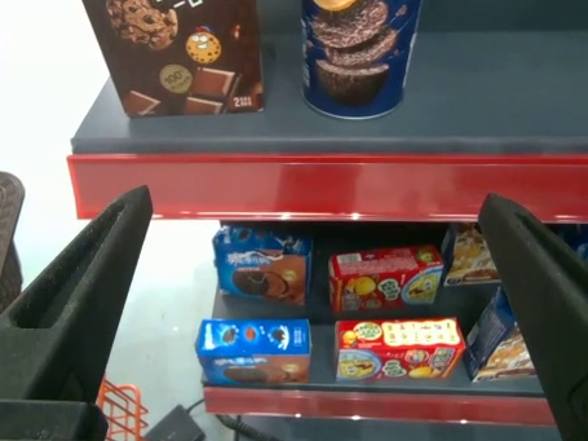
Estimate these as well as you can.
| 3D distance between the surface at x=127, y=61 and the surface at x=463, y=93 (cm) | 19.8 |
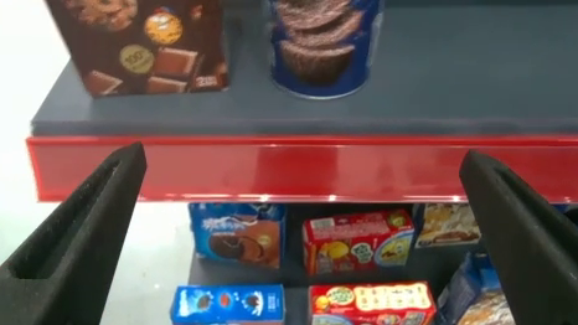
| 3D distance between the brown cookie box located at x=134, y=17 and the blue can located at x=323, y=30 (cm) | 9.4 |
